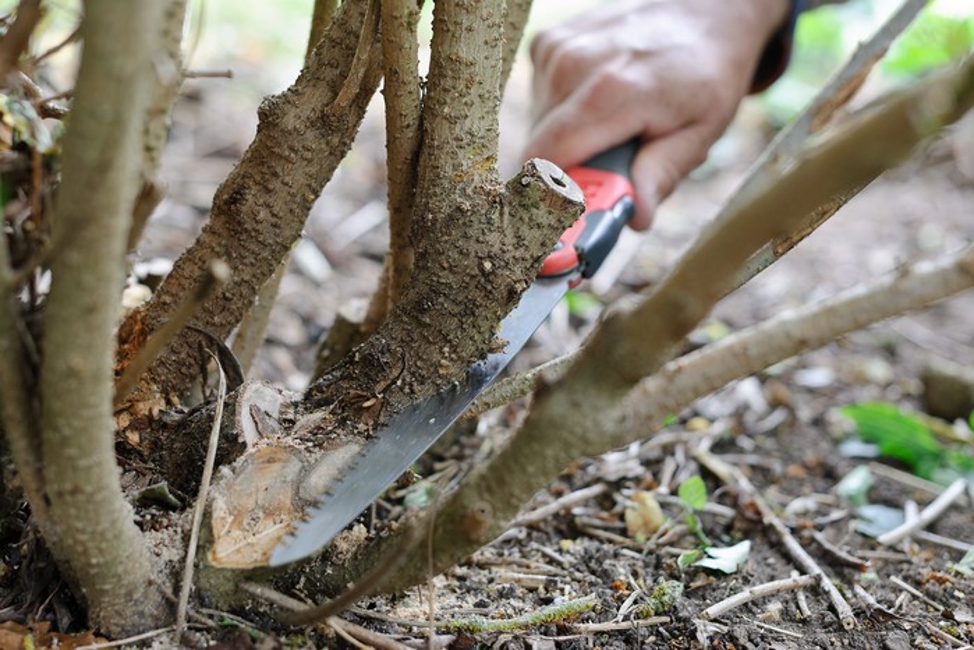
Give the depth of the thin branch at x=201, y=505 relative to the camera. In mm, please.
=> 528 millimetres
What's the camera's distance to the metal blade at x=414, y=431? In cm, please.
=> 55 centimetres
